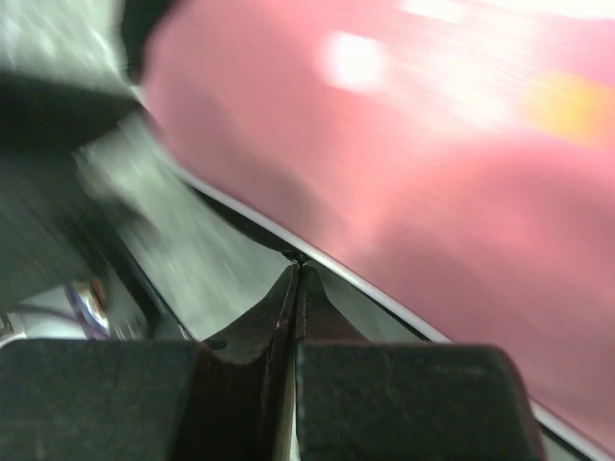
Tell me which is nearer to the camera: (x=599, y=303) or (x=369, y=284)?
(x=599, y=303)

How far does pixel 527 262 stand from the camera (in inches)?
4.40

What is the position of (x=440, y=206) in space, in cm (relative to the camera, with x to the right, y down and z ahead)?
(4.0, -0.7, 12.1)

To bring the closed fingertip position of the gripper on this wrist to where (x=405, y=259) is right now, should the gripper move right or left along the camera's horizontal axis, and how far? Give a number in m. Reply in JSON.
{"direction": "right", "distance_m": 0.038}

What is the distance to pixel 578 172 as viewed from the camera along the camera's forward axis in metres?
0.096

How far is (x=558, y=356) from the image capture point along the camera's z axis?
0.377 feet

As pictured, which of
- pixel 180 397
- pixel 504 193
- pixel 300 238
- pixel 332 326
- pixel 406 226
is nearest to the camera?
pixel 180 397

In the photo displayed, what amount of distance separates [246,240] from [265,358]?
10.8 centimetres

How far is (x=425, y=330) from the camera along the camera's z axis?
137 millimetres

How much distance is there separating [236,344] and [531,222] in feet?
0.288

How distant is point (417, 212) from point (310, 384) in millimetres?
102

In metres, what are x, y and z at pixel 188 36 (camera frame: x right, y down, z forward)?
(-0.055, -0.084, 0.163)

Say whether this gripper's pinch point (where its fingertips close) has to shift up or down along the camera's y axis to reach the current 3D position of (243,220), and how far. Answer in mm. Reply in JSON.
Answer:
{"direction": "up", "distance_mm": 22}

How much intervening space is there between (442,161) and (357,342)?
94 millimetres

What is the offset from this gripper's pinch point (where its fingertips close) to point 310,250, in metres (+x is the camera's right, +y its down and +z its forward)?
(0.004, -0.010, 0.007)

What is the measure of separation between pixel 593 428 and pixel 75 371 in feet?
0.438

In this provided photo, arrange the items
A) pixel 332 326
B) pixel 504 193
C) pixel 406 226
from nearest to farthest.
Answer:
1. pixel 332 326
2. pixel 504 193
3. pixel 406 226

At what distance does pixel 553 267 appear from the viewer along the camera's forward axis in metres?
0.108

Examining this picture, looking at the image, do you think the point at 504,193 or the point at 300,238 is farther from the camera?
the point at 300,238

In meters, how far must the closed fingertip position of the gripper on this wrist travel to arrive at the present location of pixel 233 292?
0.053

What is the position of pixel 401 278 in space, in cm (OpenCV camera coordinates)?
(3.1, 1.8, 13.8)

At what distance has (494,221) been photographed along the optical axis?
0.113 m

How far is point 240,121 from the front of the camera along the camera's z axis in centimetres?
15.9

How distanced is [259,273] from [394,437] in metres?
0.143

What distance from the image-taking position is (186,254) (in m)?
0.203

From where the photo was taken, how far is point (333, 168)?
0.456 feet

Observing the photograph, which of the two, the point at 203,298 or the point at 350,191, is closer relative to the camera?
the point at 350,191
